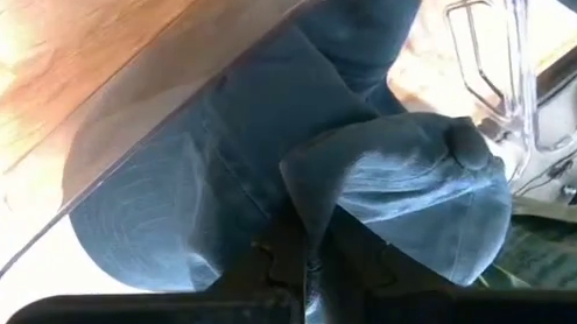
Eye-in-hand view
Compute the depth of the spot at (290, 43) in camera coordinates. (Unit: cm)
11.7 cm
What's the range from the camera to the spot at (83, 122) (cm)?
19.6 cm
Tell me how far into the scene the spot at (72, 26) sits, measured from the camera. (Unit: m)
0.171 m
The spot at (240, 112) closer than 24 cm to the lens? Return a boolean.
true
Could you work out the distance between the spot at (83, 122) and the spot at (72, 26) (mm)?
51 mm
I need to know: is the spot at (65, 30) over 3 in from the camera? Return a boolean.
true
